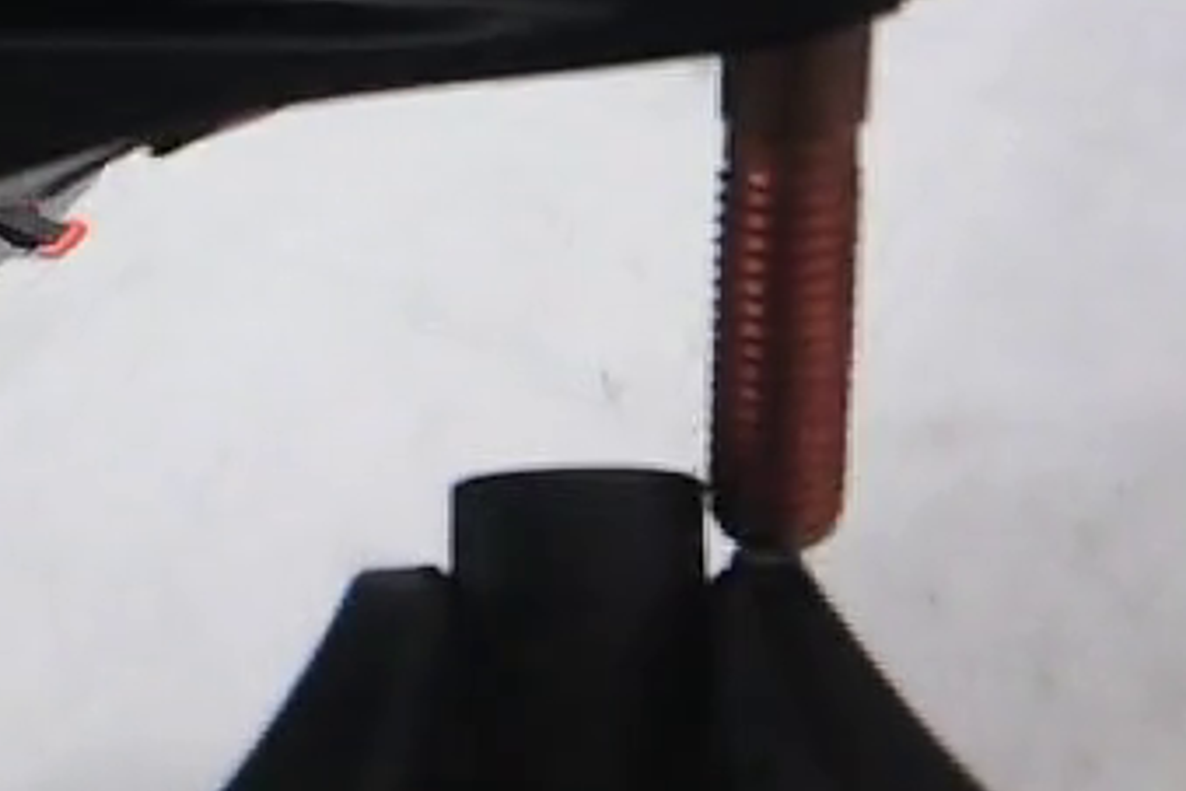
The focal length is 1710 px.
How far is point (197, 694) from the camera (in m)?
0.47
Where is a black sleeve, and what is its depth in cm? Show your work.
Position in the image: (579, 775)
Endpoints: (460, 754), (708, 754)
Size in pixels = 708 − 460 = 248 px
Physical size ≈ 1.5 cm
Distance = focal length × physical size ÷ size in pixels = 1710 × 1.5 ÷ 248 = 10.3 cm
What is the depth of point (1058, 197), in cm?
44.8
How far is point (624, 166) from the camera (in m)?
0.55
